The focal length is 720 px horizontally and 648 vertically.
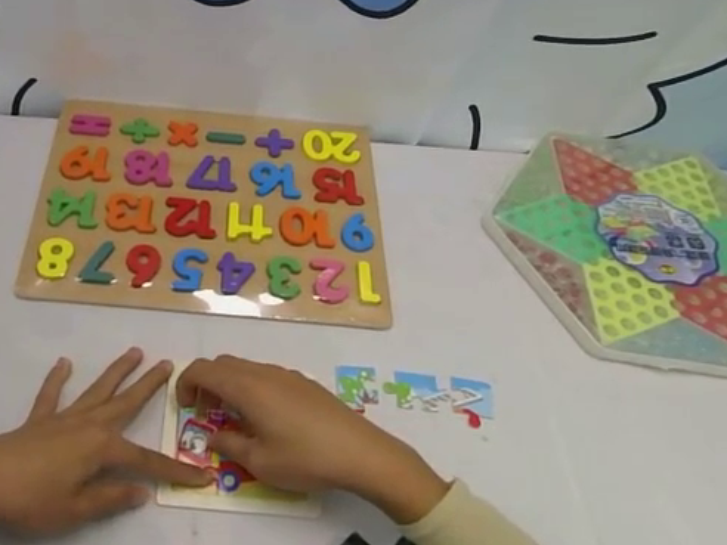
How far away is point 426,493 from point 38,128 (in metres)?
0.461

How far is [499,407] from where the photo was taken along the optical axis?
588 mm

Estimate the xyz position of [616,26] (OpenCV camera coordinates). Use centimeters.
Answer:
(20.4, -22.4, 62.9)

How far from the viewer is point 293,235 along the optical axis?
617 millimetres

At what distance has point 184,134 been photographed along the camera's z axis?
2.119 feet

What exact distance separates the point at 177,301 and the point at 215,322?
3.5cm

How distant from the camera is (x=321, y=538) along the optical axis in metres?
0.497

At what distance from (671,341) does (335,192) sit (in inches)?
11.46

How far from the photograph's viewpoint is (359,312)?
1.964 ft

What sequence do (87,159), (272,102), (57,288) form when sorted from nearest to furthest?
1. (57,288)
2. (87,159)
3. (272,102)

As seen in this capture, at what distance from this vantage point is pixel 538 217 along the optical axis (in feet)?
2.270

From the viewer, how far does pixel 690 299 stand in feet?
2.226

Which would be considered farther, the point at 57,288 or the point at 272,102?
the point at 272,102

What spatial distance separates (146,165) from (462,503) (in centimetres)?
38.3

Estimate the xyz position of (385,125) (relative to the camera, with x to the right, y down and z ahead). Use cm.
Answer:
(2.2, -15.5, 69.7)

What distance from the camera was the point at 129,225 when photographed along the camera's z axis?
0.576 m

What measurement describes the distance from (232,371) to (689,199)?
0.484m

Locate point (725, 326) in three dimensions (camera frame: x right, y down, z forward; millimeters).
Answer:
(281, 42, 672)

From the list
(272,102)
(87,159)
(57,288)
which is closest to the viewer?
(57,288)

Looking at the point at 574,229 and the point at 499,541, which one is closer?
the point at 499,541

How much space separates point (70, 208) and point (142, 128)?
4.65 inches

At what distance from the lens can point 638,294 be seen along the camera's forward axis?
66.0cm
